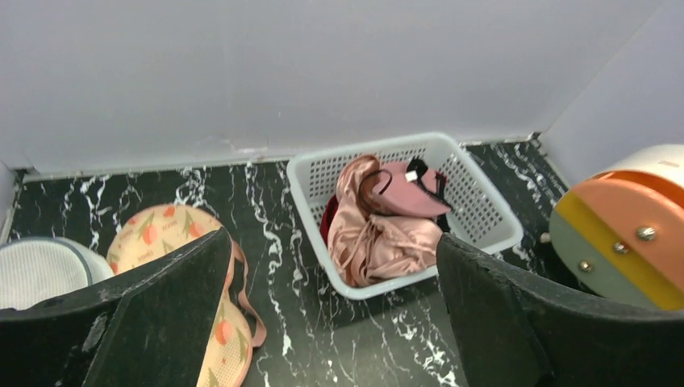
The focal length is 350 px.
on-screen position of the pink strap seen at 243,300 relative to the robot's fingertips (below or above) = below
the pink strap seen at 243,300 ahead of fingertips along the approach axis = 12.8cm
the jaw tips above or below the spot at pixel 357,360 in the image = above
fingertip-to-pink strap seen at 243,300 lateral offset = left: 13.4cm
